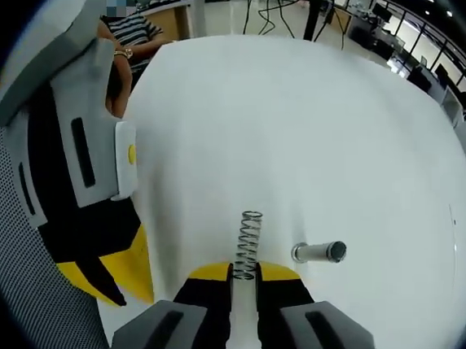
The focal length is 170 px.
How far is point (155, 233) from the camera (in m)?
0.133
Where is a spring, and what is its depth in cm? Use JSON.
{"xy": [244, 264], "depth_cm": 12.1}
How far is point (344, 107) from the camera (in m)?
0.189
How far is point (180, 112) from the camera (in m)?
0.181
